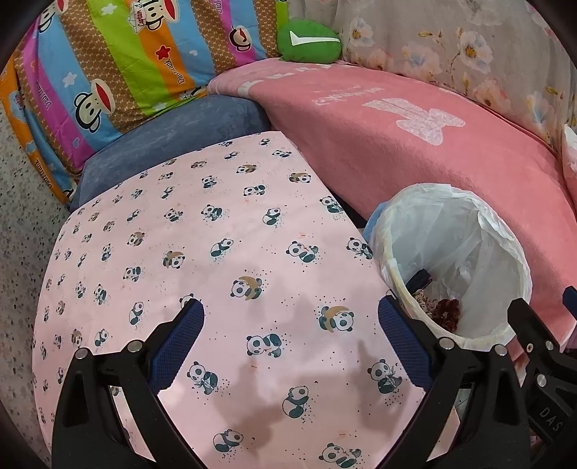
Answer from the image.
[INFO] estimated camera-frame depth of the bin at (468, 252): 301 mm
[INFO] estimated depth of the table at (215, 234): 293 mm
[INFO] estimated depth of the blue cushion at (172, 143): 583 mm
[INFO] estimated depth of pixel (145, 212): 341 mm
